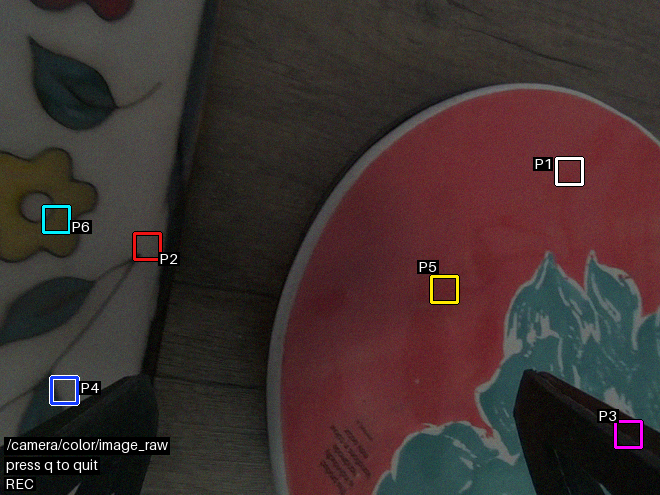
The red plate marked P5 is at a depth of 14.4 centimeters.
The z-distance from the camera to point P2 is 11.8 centimeters.
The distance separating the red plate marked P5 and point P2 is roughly 9.8 centimeters.
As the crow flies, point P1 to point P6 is 18.2 centimeters.
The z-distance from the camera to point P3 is 6.3 centimeters.
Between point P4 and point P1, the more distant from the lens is point P1.
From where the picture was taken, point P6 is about 11.6 centimeters away.
